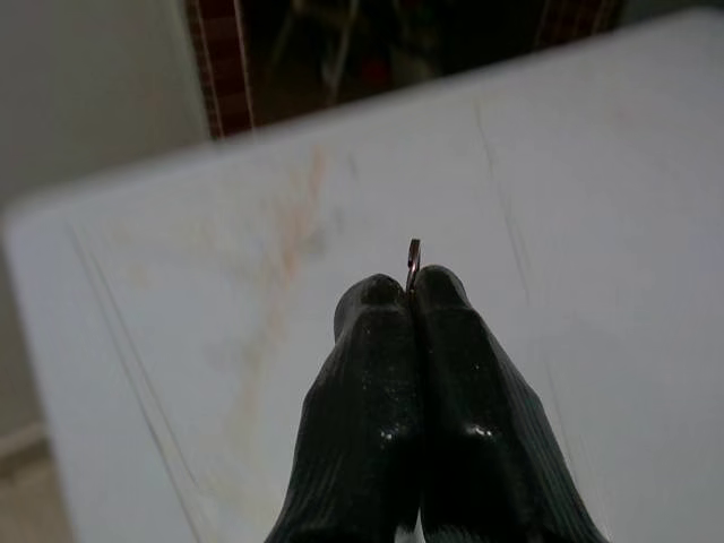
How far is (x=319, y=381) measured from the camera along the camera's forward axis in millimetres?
69

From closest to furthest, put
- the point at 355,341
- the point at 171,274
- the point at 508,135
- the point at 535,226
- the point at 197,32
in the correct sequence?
the point at 355,341
the point at 171,274
the point at 535,226
the point at 508,135
the point at 197,32

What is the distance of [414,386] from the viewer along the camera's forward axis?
0.206 feet

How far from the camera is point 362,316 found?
0.076 metres

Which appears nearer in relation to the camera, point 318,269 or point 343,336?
point 343,336

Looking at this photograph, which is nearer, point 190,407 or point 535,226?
point 190,407

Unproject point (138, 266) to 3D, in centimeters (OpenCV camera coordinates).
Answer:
(-10.6, 0.2, 22.0)

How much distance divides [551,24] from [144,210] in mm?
1191

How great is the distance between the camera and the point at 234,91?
0.652 meters

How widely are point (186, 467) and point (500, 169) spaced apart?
248mm

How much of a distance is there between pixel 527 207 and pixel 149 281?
8.16 inches

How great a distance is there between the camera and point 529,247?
238 mm

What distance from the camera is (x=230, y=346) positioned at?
0.185 m

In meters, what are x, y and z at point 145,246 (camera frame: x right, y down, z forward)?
(-0.108, -0.009, 0.231)

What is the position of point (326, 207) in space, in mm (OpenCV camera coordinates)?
(-18, -32, 259)

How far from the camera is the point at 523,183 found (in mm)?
285

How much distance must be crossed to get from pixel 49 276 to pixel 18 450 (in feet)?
2.714

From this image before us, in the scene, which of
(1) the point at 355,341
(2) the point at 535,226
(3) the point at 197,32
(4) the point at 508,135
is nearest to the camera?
(1) the point at 355,341

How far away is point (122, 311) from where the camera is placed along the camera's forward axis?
19.8cm

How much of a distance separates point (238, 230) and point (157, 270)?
46 mm

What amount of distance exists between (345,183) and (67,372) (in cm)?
17.2

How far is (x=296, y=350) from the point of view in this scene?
0.184 metres

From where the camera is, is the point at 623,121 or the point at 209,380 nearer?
the point at 209,380
